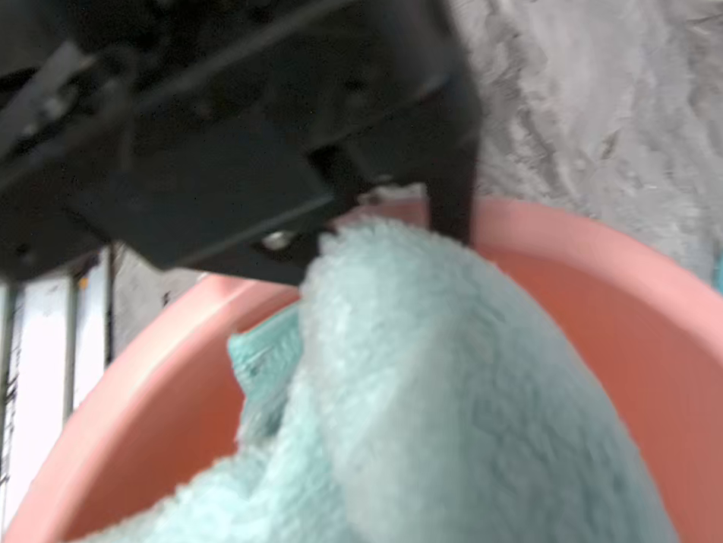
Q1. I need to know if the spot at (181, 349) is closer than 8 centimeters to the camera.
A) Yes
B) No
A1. B

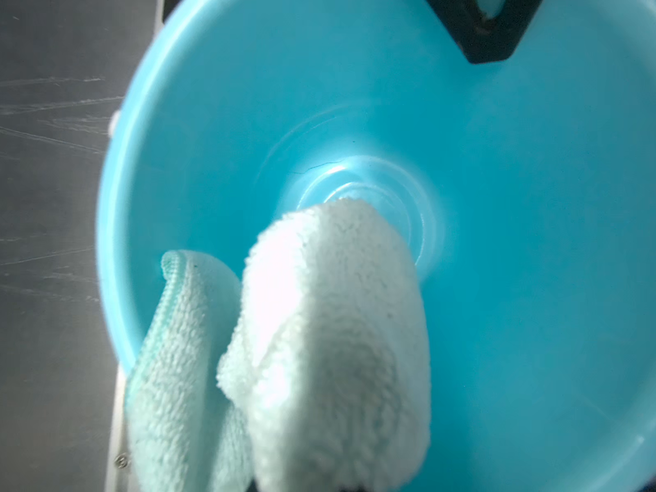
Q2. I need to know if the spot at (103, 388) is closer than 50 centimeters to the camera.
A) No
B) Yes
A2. B

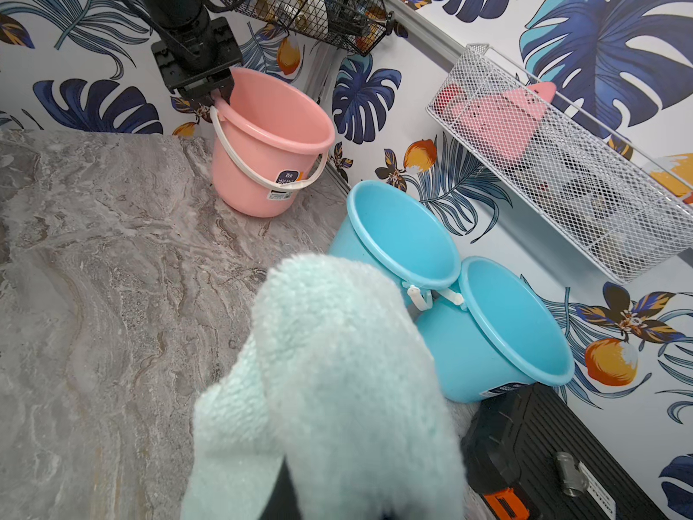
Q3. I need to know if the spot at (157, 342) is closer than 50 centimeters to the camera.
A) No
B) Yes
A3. B

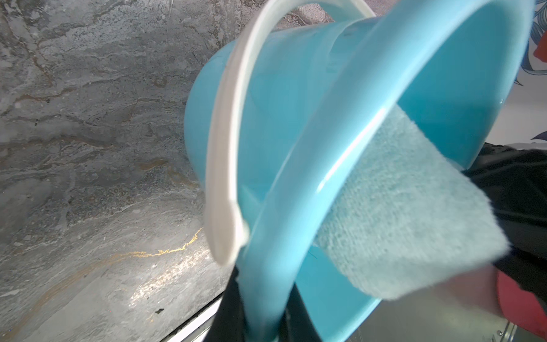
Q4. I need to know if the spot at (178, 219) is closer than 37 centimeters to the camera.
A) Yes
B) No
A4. A

